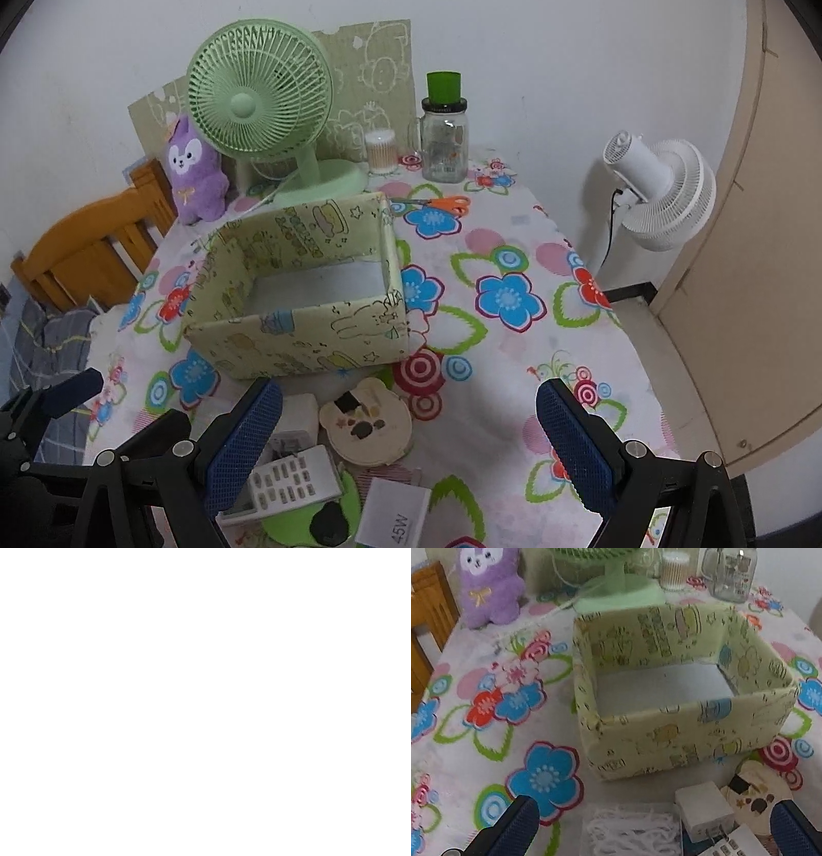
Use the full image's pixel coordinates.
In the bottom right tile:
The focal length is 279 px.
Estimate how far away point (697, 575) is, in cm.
60.3
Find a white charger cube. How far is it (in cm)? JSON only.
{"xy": [704, 809], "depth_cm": 23.3}
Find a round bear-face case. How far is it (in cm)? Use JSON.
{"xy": [754, 800], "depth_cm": 25.9}
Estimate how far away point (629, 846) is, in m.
0.22
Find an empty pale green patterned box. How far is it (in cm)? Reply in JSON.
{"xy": [681, 692], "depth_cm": 34.9}
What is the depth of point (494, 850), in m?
0.07
